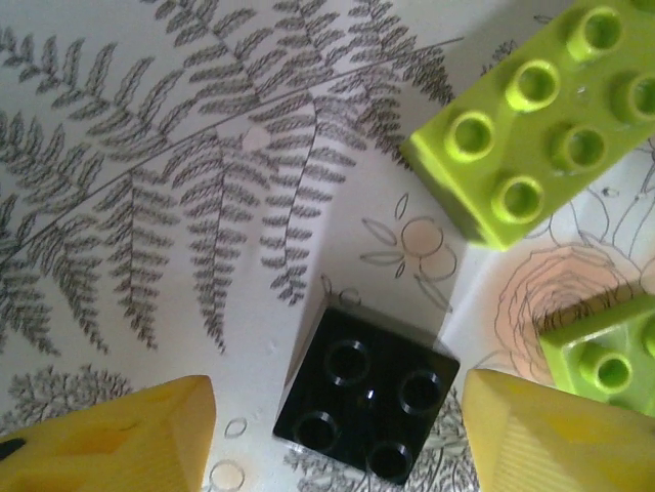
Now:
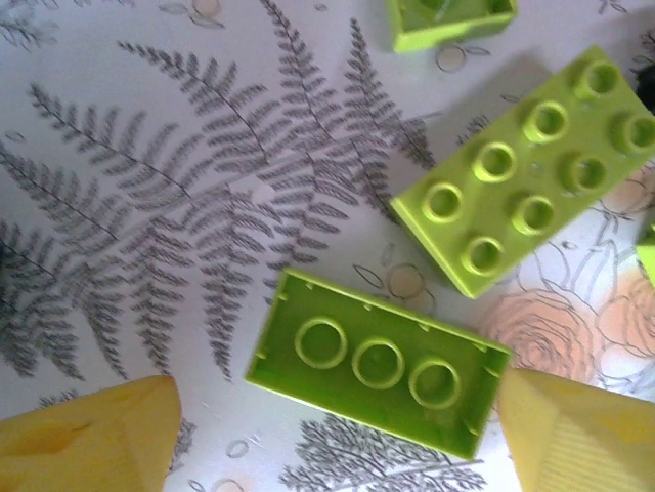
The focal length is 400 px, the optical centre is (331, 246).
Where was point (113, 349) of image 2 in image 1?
[91, 320]
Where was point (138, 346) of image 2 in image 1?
[120, 317]
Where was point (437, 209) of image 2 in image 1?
[464, 145]
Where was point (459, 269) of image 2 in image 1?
[488, 216]
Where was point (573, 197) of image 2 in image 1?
[627, 127]
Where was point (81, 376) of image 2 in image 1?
[56, 351]
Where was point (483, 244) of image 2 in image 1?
[519, 185]
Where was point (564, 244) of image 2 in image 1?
[605, 191]
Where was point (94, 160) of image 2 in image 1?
[57, 102]
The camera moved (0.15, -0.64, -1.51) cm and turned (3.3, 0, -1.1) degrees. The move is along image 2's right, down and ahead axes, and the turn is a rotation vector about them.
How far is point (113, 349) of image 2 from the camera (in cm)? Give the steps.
In image 1: (91, 320)
Lens distortion: small
Without the rotation = (91, 320) rotated by (-3.3, 0, 1.1) degrees = (86, 339)
Shift in x = 86 - 113 = -27 px
Pixels from centre = 86 - 331 = -245 px
Depth = (focal length * move right - pixels from centre * move ahead) / shift = (400 * 0.15 - (-245) * (-1.51)) / (-27) = (60 - 369.95) / (-27) = -309.95 / (-27) = 11.5 cm
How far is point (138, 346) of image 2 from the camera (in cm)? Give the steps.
In image 1: (120, 317)
Lens distortion: small
Without the rotation = (120, 317) rotated by (-3.3, 0, 1.1) degrees = (116, 337)
Shift in x = 116 - 138 = -22 px
Pixels from centre = 116 - 331 = -215 px
Depth = (focal length * move right - pixels from centre * move ahead) / shift = (400 * 0.15 - (-215) * (-1.51)) / (-22) = (60 - 324.65) / (-22) = -264.65 / (-22) = 12.0 cm
